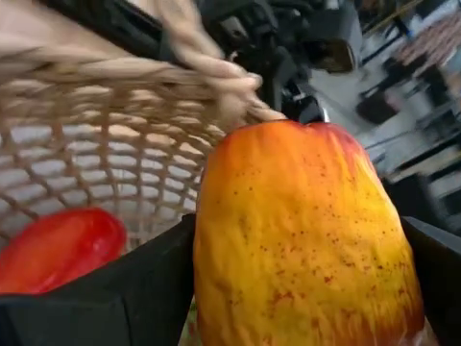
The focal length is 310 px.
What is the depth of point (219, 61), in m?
0.12
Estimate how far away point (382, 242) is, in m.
0.08
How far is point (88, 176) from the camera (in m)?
0.25
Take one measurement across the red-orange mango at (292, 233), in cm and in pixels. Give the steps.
True span ≈ 5.9 cm
Edges: (195, 233), (403, 233)
Apparent span = 403 - 195 = 208 px
